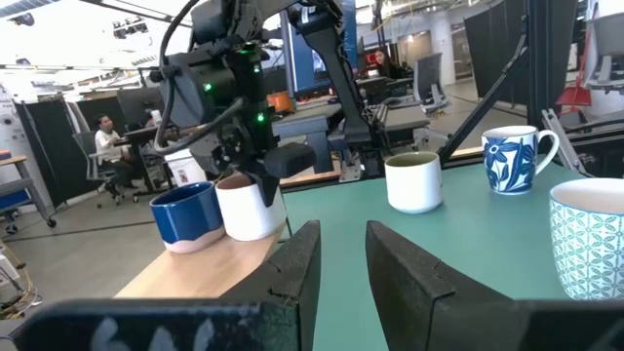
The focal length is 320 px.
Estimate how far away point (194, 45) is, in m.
0.351
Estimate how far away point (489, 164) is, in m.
0.554
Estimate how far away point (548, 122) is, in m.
0.643
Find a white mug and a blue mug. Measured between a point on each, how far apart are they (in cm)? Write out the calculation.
White mug: at (412, 169), depth: about 53.8 cm
Blue mug: at (510, 141), depth: about 51.1 cm
Gap in the image plane: about 15.8 cm
Depth gap = 53.8 - 51.1 = 2.7 cm
Total distance = sqrt(gap in the image plane^2 + depth gap^2) = sqrt(15.8^2 + 2.7^2) = 16.0 cm
